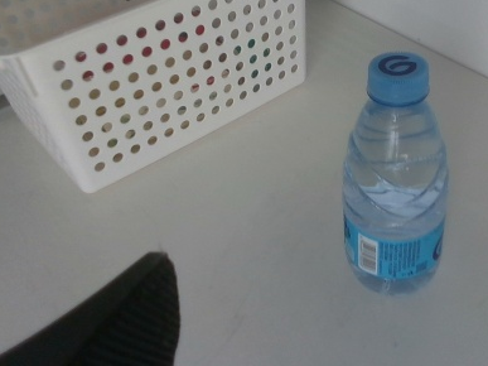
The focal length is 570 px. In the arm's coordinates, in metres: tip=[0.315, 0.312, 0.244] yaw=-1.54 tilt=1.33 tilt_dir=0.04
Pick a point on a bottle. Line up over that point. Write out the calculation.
Bottle: at (395, 184)
Going straight down, the gripper lands: below the picture
Offset right in the picture ~ 0.029 m
Offset up in the picture ~ 0.163 m
Picture right, in the arm's axes = (cos(yaw), sin(yaw)) = (cos(-1.54), sin(-1.54)) = (0.031, -1.000)
Picture up, in the arm's axes = (-sin(yaw), cos(yaw)) = (1.000, 0.031)
Move = offset right * picture right + offset up * picture up = 0.029 * (0.031, -1.000) + 0.163 * (1.000, 0.031) = (0.164, -0.024) m
New position = tip + move = (0.315, 0.312) + (0.164, -0.024) = (0.479, 0.288) m
Distance to move = sqrt(0.164**2 + (-0.024)**2) = 0.166 m
Lined up before moving (within 0.02 m)? 0.166 >= 0.02, so no
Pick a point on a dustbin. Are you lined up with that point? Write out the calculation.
Dustbin: at (158, 51)
Going straight down, the gripper lands: below the picture
Offset right in the picture ~ -0.137 m
Offset up in the picture ~ 0.320 m
Picture right, in the arm's axes = (cos(yaw), sin(yaw)) = (cos(-1.54), sin(-1.54)) = (0.031, -1.000)
Picture up, in the arm's axes = (-sin(yaw), cos(yaw)) = (1.000, 0.031)
Move = offset right * picture right + offset up * picture up = -0.137 * (0.031, -1.000) + 0.320 * (1.000, 0.031) = (0.316, 0.147) m
New position = tip + move = (0.315, 0.312) + (0.316, 0.147) = (0.631, 0.459) m
Distance to move = sqrt(0.316**2 + 0.147**2) = 0.349 m
Lined up (within 0.02 m)? 0.349 >= 0.02, so no
